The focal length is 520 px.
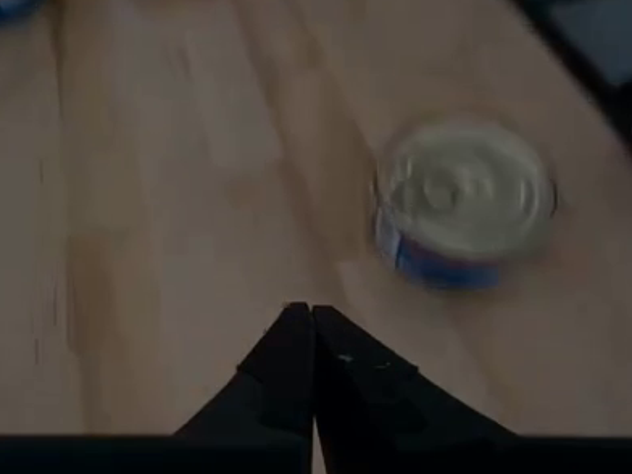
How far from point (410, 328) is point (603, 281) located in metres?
0.106

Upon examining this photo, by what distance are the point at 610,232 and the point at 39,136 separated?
0.345m

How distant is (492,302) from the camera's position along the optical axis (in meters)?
0.274

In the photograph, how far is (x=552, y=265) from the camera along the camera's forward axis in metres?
0.287

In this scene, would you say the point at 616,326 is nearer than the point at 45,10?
Yes

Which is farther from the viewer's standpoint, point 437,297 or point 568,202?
point 568,202

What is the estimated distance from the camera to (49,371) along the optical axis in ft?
0.802

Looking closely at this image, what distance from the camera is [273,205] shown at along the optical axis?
0.301m

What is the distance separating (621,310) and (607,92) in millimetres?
156

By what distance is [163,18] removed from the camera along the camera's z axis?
1.269 feet

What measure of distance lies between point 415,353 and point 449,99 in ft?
0.580

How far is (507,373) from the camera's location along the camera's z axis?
255 mm

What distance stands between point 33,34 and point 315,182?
0.252 m

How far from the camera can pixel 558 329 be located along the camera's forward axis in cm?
26.8

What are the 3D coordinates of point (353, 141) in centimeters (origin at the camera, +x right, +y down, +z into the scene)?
(2.3, -5.9, 32.8)

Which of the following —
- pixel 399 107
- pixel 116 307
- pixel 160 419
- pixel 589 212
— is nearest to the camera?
pixel 160 419

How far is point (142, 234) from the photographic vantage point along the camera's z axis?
28.7 centimetres

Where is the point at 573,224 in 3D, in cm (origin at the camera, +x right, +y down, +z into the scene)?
(14.1, -0.7, 30.1)

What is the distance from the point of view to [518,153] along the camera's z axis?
10.51 inches

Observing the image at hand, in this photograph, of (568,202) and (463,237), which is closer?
(463,237)

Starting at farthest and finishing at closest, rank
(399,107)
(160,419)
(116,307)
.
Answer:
(399,107) > (116,307) > (160,419)

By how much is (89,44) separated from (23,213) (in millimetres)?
150

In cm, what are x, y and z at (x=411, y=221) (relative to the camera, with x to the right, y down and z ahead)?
(4.4, -0.7, 24.9)
